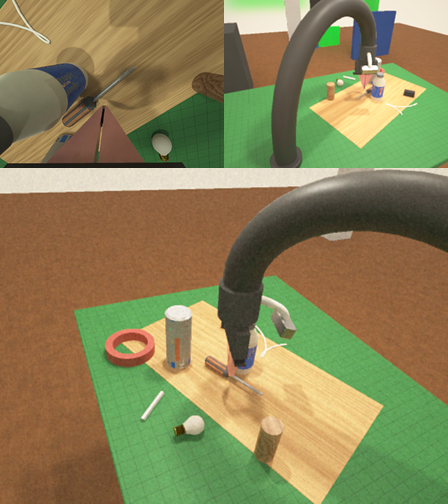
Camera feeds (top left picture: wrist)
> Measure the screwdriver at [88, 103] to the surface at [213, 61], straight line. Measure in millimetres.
203
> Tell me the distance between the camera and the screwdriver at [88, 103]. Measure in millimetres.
144
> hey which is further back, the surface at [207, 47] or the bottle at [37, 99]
surface at [207, 47]
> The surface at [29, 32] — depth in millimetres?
136
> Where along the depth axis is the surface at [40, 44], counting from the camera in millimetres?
141
